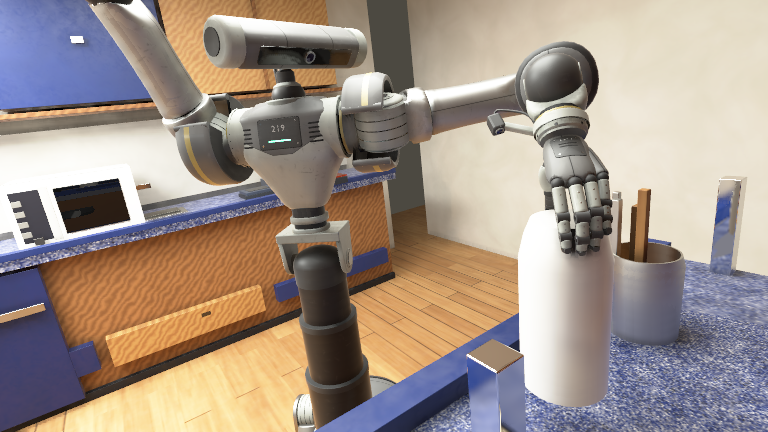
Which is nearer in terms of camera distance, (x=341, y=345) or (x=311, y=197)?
(x=311, y=197)

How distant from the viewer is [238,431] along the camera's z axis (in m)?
1.932

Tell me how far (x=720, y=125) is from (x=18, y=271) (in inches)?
146.88

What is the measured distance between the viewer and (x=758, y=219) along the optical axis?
211.2 cm

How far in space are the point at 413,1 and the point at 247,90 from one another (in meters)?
1.906

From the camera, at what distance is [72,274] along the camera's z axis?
7.135 ft

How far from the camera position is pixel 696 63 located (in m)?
2.165

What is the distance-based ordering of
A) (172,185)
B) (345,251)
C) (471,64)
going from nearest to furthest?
(345,251), (172,185), (471,64)

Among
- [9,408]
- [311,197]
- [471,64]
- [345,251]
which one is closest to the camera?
[311,197]

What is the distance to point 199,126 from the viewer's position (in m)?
0.789

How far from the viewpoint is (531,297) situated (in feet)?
1.607

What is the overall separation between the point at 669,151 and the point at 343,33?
2342 mm

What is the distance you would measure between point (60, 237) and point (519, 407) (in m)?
2.578

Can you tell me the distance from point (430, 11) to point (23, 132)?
3185 millimetres

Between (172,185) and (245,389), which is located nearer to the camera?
(245,389)

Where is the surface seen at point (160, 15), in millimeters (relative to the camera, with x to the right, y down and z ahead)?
(-1449, -1300, 2590)

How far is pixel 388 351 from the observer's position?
242.1 cm

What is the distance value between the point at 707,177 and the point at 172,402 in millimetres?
3232

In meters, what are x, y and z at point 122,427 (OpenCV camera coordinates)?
(-1.343, 1.086, 2.051)

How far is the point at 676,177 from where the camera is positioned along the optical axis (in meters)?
2.372

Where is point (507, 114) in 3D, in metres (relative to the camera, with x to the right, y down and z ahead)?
(0.249, -0.204, 0.804)

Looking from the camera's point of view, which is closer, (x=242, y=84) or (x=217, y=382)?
(x=217, y=382)

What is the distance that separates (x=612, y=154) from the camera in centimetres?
264.1
